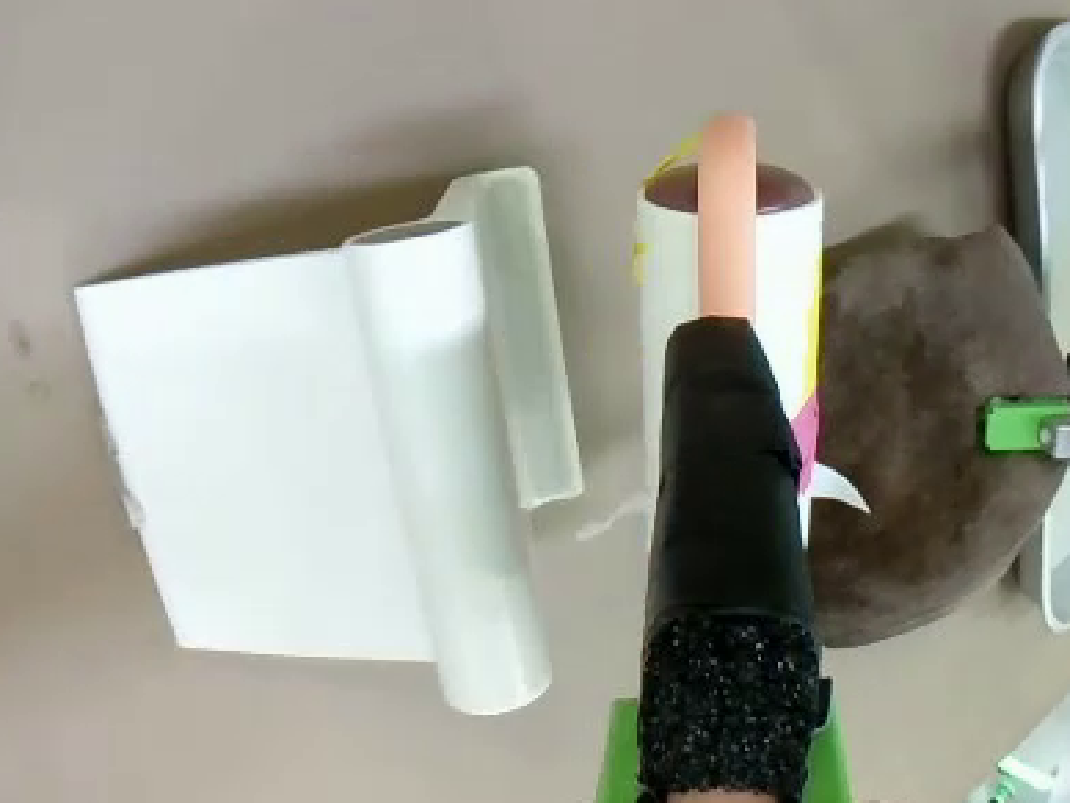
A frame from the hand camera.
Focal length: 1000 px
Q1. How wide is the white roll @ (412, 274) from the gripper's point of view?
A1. 0.9 inches

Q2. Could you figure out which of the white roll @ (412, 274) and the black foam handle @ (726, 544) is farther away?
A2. The white roll

